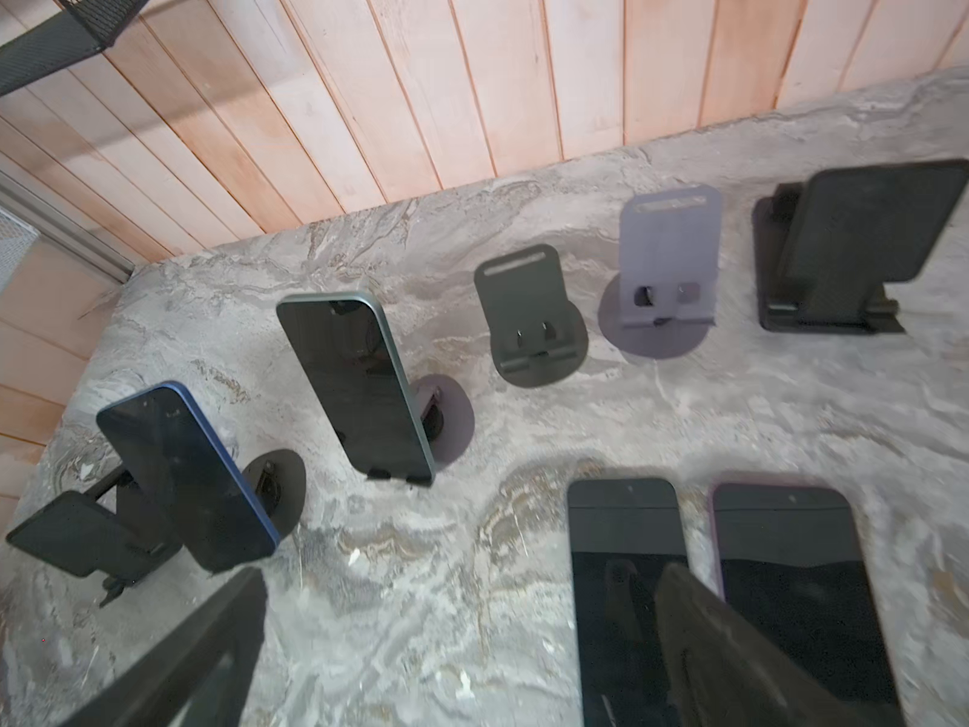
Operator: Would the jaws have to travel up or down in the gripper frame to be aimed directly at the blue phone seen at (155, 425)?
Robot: down
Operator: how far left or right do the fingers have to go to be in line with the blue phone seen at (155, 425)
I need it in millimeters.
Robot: 220 mm left
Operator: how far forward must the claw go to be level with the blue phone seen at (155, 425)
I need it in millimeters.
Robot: approx. 172 mm
